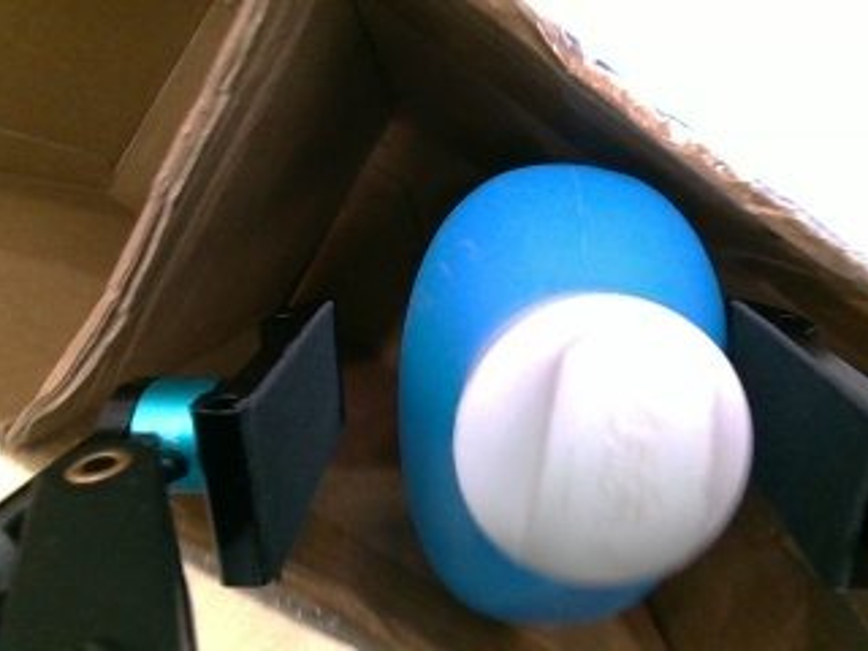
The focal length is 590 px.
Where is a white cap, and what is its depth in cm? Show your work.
Position in the image: (603, 427)
Edge pixels: (454, 439), (750, 439)
Span in pixels = 750 − 454 = 296 px
True span ≈ 3.0 cm
Depth = focal length × true span ÷ span in pixels = 590 × 3.0 ÷ 296 = 6.0 cm
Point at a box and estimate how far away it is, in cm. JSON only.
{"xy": [196, 164], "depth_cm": 8.7}
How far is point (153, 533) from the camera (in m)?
0.055
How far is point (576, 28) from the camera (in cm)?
23.8
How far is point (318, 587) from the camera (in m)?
0.096
